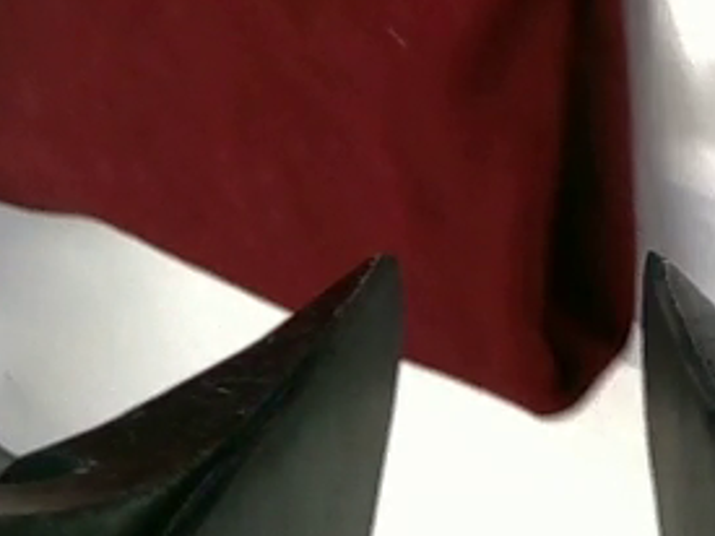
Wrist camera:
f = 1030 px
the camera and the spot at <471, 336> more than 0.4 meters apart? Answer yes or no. no
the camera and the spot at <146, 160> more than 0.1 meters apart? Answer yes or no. yes
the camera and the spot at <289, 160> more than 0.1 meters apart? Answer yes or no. yes
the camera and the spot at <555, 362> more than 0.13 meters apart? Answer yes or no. yes
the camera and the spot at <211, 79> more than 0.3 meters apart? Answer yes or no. no
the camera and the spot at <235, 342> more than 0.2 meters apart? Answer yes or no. yes
